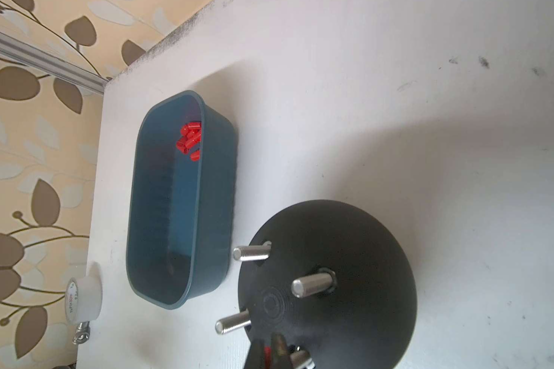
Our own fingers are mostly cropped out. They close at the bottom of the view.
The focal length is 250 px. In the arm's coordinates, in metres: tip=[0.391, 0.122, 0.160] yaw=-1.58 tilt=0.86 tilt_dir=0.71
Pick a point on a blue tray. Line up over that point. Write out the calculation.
Blue tray: pixel (183, 191)
Spot straight below the gripper: (314, 328)
Error right in the image ≈ -0.281 m
Error up in the image ≈ 0.121 m
Image right, in the arm's axes = (cos(yaw), sin(yaw)) = (cos(-1.58), sin(-1.58)) = (-0.009, -1.000)
Image up, in the arm's axes = (-sin(yaw), cos(yaw)) = (1.000, -0.009)
Move = error right × image right + error up × image up = -0.281 × (-0.009, -1.000) + 0.121 × (1.000, -0.009) = (0.124, 0.280) m
Target = tip + move = (0.391, 0.122) + (0.124, 0.280) = (0.515, 0.402) m
Distance to move = √(0.124² + 0.280²) = 0.306 m
Lined up already (within 0.02 m)? 0.306 ≥ 0.02, so no
